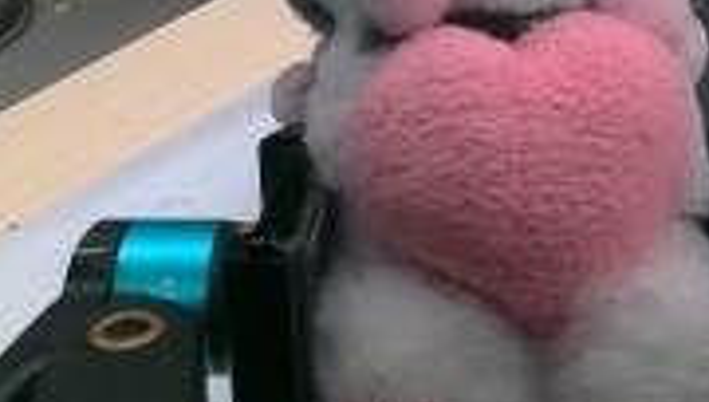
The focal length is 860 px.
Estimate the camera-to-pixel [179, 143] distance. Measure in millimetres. 355 mm.
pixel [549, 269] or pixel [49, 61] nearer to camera Pixel [549, 269].
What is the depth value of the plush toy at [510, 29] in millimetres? 79 mm.
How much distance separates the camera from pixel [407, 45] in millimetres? 76 mm.
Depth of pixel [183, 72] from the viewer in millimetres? 405 mm.
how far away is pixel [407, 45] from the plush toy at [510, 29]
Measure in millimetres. 10 mm.
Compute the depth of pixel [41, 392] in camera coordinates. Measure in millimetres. 67 mm.
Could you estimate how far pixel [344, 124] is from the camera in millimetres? 80 mm.
